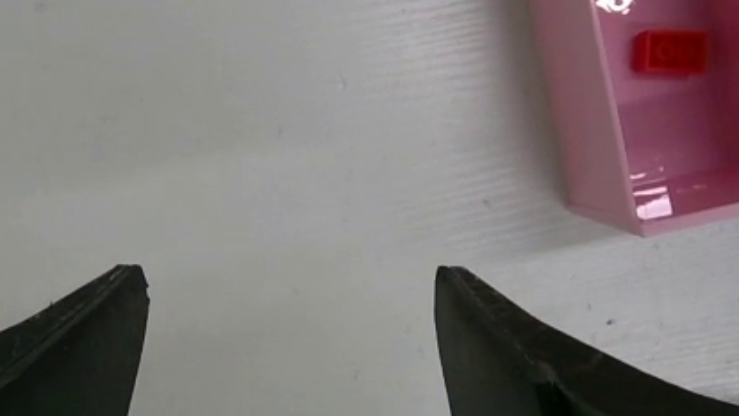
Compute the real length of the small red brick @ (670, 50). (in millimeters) It's 29 millimeters long.
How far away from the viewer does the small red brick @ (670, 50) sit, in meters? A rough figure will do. Somewhere near 0.28 meters.
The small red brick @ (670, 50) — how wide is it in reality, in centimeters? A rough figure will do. It's about 2 centimeters across.
